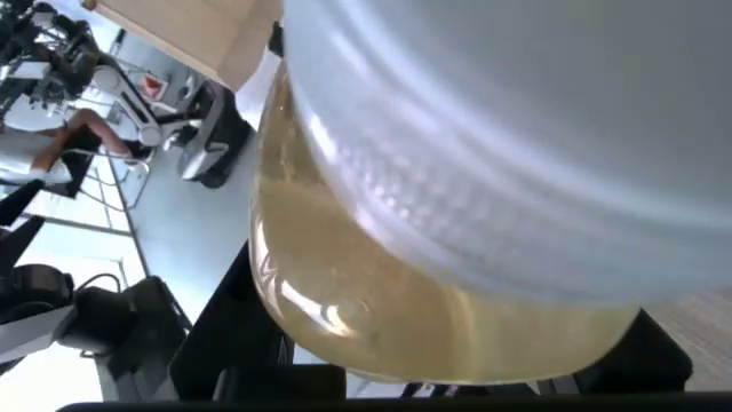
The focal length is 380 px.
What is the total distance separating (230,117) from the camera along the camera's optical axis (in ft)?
6.36

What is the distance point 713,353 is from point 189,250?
223.5 cm

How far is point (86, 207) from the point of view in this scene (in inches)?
101.78

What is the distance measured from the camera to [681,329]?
254 millimetres

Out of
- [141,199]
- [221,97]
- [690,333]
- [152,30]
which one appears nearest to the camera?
[690,333]

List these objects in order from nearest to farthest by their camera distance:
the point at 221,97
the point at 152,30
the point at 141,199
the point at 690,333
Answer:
the point at 690,333 → the point at 152,30 → the point at 221,97 → the point at 141,199

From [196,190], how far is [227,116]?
59.4cm

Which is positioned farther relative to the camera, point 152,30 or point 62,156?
point 62,156

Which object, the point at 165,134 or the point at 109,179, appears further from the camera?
the point at 109,179

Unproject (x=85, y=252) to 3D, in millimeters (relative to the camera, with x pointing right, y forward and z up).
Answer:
(-1793, 2357, -304)

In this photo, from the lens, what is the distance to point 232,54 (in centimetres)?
84.5

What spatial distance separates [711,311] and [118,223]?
310.2cm

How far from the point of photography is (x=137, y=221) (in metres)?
2.68

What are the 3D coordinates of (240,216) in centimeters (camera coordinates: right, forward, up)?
(-63.5, 188.7, -6.1)

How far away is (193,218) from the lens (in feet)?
7.17

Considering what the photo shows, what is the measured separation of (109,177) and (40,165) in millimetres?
885

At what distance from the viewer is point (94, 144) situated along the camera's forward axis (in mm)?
2320

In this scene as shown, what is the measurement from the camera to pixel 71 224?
8.007 feet

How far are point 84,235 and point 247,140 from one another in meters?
1.38

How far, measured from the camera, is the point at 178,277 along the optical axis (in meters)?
2.08

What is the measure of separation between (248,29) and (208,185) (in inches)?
56.63

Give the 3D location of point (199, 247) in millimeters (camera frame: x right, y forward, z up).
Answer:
(-915, 2043, -236)

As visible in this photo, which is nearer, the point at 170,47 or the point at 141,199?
the point at 170,47
